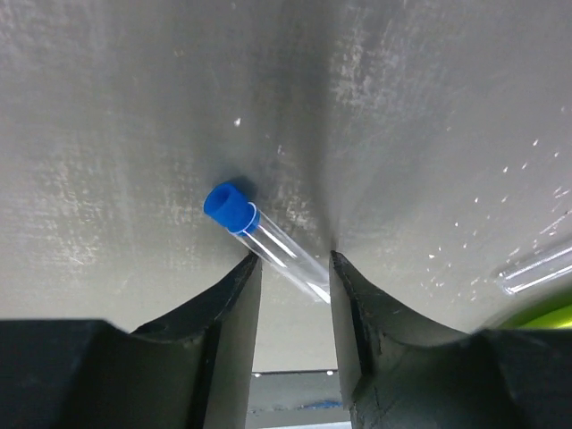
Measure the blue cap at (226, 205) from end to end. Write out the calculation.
Actual size ≈ 2.0 cm
Endpoints: (211, 192), (253, 229)
Size in pixels = √((253 - 211)² + (229 - 192)²) = 56 px
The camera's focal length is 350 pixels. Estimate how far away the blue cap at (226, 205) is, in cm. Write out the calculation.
Depth = focal length × actual size / size in pixels = 350 × 2.0 / 56 = 12.5 cm
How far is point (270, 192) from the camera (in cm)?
12.3
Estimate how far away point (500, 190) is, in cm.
13.5
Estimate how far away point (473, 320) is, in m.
0.220
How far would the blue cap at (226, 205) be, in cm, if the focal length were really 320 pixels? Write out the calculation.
Depth = focal length × actual size / size in pixels = 320 × 2.0 / 56 = 11.4 cm
